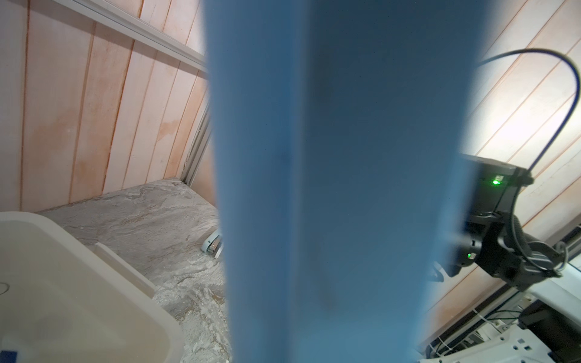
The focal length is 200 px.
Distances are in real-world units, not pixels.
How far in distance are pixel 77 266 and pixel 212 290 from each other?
0.941 ft

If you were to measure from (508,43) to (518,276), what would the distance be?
564mm

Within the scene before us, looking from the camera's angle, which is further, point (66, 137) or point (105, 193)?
point (105, 193)

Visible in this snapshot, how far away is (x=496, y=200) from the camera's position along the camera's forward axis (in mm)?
220

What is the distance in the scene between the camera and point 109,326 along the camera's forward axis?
0.221m

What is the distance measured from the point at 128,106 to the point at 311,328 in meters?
0.564

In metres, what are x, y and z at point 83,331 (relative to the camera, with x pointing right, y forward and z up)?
(-0.227, 0.229, -0.153)

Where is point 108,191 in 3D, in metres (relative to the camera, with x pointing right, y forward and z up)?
(-0.443, 0.510, -0.008)

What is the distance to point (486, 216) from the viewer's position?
0.732ft

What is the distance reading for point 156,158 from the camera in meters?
0.606

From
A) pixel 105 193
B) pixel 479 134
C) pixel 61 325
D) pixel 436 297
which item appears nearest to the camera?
pixel 61 325

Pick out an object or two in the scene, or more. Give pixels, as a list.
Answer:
- lid [345,188]

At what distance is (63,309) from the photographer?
9.01 inches

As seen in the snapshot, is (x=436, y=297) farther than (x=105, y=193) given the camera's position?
Yes

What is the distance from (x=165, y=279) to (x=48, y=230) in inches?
9.62

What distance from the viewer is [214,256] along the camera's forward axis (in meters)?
0.536

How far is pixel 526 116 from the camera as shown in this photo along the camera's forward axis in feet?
1.678

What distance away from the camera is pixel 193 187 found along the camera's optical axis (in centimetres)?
78.9
